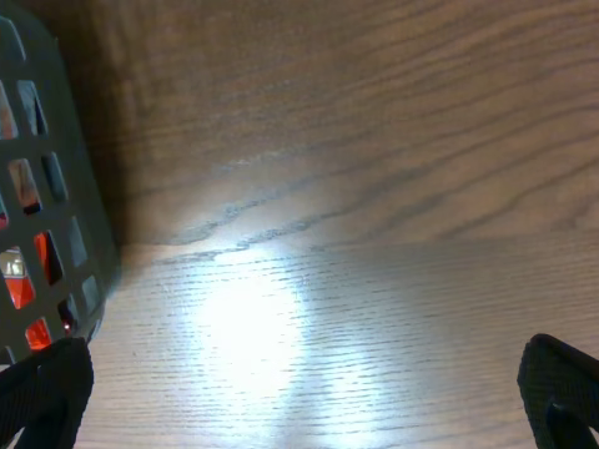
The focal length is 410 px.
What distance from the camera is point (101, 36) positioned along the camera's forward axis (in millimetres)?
237

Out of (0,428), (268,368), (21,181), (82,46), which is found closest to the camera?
(0,428)

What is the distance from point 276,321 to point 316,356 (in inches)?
1.52

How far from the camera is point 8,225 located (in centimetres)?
17.8

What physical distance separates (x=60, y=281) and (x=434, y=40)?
0.233 m

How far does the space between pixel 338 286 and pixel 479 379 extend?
0.119 metres

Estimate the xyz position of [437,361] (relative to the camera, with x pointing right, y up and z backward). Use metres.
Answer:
(0.094, -0.093, -0.275)

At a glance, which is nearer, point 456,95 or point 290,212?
point 456,95

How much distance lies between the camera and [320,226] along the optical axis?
0.838 ft

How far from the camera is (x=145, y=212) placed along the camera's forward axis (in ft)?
0.882

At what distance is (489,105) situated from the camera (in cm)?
22.0

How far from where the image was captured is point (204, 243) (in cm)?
27.0

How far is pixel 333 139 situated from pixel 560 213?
0.140 m

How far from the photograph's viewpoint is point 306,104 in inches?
9.19

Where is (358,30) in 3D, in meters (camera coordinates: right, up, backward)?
(0.032, 0.105, -0.218)

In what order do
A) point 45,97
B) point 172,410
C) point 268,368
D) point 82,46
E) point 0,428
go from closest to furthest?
point 0,428, point 45,97, point 82,46, point 268,368, point 172,410

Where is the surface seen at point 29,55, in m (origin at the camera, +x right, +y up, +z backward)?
(-0.138, 0.086, -0.206)

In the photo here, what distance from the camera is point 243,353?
0.294 metres

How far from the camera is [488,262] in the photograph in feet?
0.814

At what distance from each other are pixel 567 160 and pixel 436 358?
0.149m

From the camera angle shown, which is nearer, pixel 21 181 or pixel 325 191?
pixel 21 181

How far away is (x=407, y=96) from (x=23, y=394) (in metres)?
0.214

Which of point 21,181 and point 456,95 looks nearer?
point 21,181
